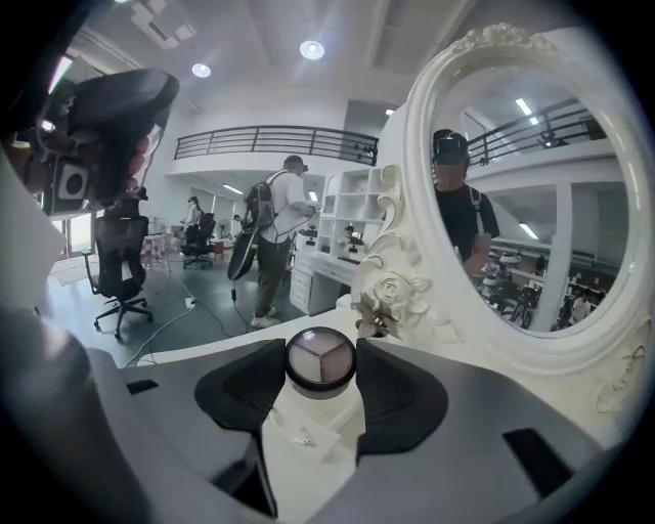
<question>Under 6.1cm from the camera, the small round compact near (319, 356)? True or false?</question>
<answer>False</answer>
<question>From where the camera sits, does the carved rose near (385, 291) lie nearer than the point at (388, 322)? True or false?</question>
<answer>False</answer>
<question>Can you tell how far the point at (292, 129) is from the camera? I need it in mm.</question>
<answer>About 3006mm</answer>
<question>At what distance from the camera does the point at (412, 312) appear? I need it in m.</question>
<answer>About 0.239m</answer>
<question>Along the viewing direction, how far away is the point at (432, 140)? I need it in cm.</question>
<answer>About 21.4cm</answer>
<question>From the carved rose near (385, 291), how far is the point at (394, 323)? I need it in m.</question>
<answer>About 0.065m</answer>
